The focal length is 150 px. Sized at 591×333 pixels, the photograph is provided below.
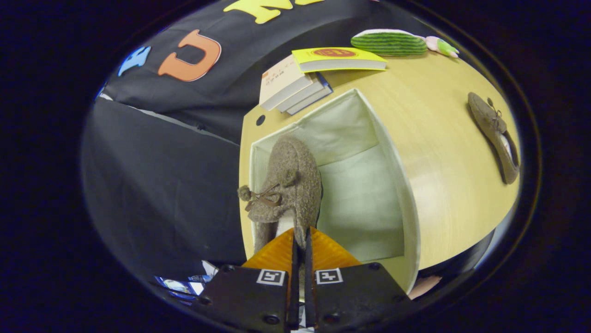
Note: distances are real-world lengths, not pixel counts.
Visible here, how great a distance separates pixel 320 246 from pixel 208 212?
2.898 feet

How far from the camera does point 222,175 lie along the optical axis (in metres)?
0.85

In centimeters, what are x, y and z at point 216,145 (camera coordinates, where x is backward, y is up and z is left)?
(-83.9, 16.1, 53.2)

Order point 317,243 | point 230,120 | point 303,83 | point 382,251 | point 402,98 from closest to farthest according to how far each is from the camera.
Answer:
point 317,243 < point 382,251 < point 402,98 < point 303,83 < point 230,120

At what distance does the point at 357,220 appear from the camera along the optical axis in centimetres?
26.2

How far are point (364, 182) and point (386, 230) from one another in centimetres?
12.1

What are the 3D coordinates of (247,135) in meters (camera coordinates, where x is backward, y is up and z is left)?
(-0.644, 0.170, 0.243)

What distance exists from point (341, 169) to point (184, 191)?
82.2 centimetres

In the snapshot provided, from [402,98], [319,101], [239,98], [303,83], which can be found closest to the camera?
[402,98]

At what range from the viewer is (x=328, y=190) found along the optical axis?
12.63 inches

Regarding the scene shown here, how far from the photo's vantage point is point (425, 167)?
0.20 meters

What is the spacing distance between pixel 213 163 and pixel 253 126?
41.1cm

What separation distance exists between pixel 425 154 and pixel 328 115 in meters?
0.21

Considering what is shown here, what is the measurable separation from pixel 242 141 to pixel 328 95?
1.503 feet

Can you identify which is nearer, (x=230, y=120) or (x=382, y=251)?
(x=382, y=251)

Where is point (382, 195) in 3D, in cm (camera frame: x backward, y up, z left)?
(-24.6, -6.0, -15.8)

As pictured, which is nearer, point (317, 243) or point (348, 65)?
point (317, 243)

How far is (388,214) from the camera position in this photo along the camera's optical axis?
0.23m

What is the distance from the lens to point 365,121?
7.85 inches

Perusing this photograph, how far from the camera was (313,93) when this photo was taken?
389mm

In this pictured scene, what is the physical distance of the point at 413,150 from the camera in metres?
0.23

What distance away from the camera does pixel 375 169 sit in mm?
269
